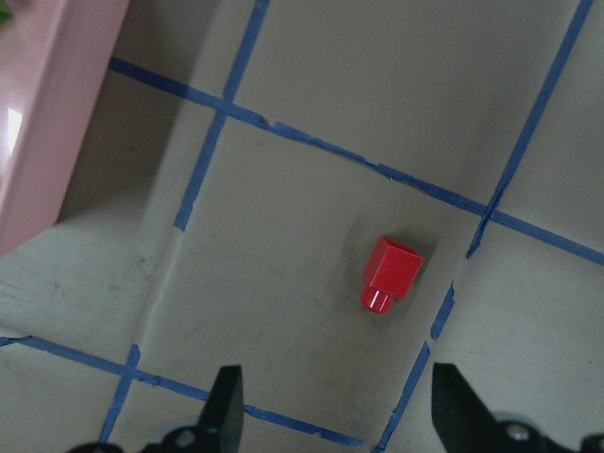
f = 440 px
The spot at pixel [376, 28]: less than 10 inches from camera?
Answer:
no
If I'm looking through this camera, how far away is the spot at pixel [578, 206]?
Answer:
The spot at pixel [578, 206] lies at roughly 14.7 inches from the camera.
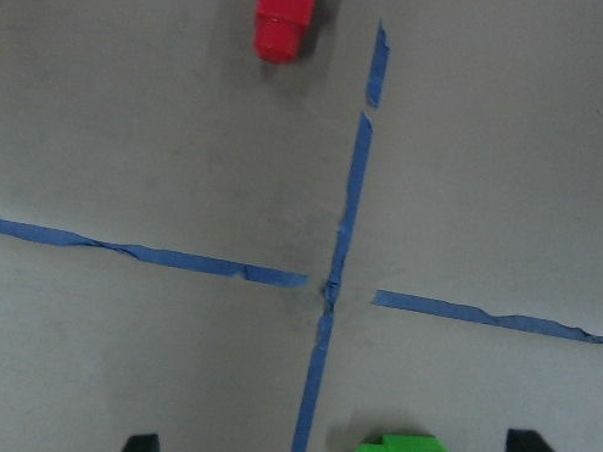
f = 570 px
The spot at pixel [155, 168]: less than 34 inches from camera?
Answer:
yes
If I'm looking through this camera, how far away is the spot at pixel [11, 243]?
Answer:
The spot at pixel [11, 243] lies at roughly 13.5 inches from the camera.
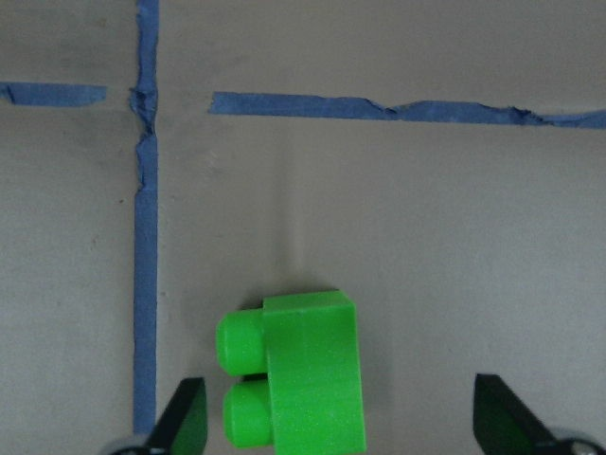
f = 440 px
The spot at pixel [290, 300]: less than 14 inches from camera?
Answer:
yes
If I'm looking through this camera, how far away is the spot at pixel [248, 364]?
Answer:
The spot at pixel [248, 364] lies at roughly 7.1 inches from the camera.
